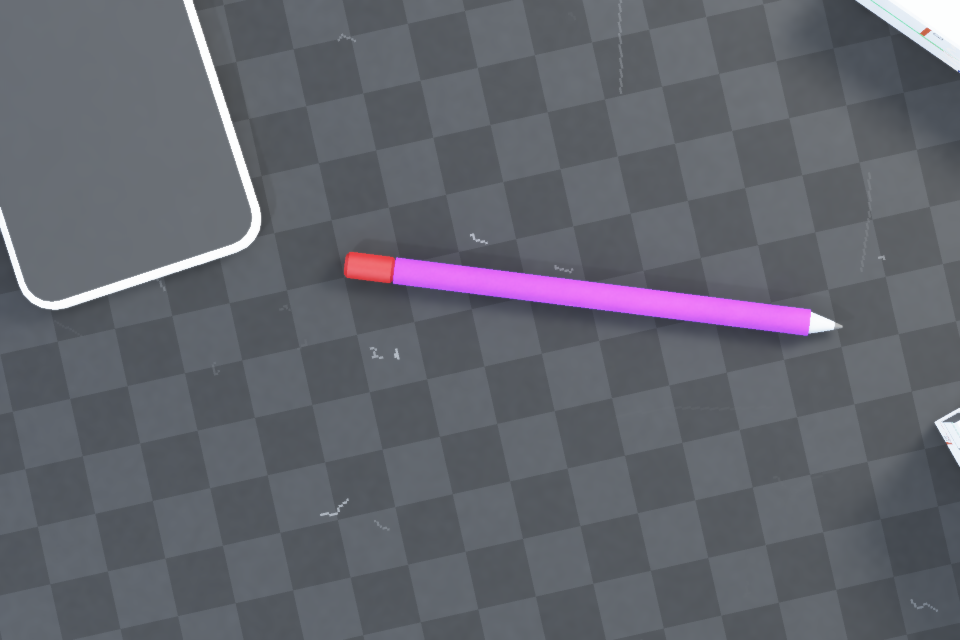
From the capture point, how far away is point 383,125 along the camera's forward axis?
2.601 ft

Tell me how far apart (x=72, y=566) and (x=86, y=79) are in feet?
0.47

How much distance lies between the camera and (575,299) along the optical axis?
78.4cm

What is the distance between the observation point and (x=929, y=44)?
784 millimetres

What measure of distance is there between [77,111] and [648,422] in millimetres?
190

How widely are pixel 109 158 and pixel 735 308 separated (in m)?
0.19

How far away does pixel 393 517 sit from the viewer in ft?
2.59

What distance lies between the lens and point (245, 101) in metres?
0.79

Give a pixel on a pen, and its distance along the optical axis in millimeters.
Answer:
[585, 294], 784 millimeters

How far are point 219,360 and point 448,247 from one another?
0.247 feet

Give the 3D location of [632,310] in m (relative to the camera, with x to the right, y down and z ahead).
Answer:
(0.045, -0.003, 0.785)

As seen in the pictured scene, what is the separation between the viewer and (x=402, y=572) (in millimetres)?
789

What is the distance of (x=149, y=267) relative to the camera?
0.78 m

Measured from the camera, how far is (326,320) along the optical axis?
2.596ft

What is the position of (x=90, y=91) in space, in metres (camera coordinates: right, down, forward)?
(-0.114, -0.067, 0.785)
